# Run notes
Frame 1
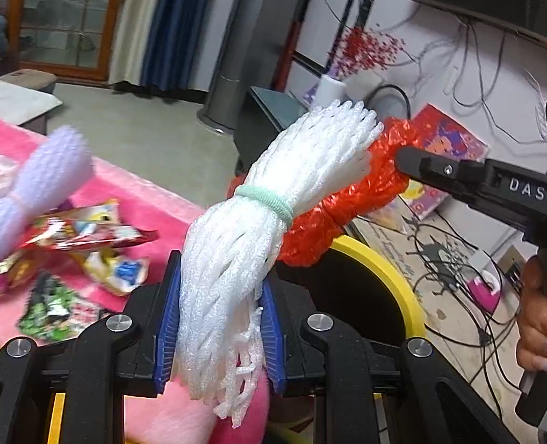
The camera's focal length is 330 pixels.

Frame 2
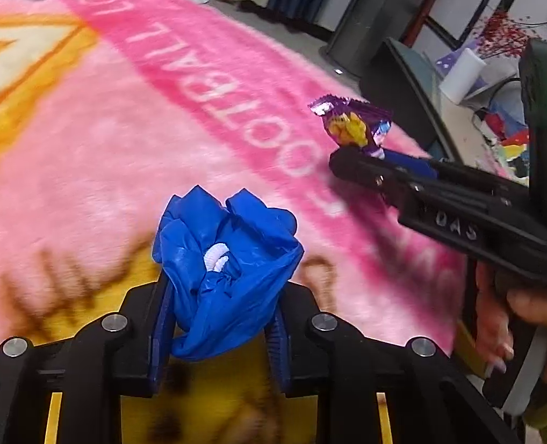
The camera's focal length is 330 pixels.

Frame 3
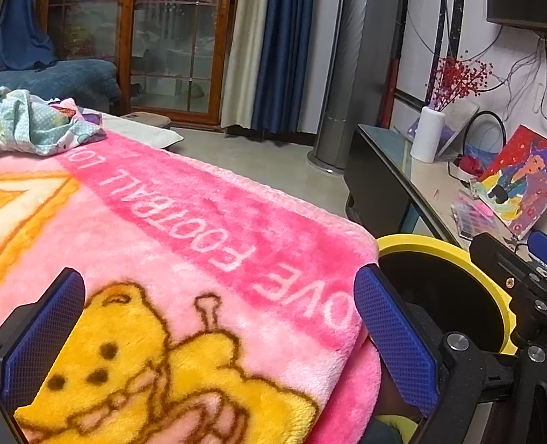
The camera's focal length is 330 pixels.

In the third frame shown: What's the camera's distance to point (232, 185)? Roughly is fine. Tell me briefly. Approximately 0.45 meters.
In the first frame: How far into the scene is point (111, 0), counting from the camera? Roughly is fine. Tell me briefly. The depth is 1.65 meters.
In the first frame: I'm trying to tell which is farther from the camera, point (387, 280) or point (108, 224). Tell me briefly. The farther one is point (387, 280).
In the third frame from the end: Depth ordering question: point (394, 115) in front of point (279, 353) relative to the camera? No.
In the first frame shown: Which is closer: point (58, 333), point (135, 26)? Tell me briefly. That would be point (58, 333).
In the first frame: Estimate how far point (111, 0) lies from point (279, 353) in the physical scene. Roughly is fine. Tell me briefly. Around 2.42 meters, point to point.
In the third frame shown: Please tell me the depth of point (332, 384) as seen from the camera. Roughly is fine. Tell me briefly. 0.23 meters.
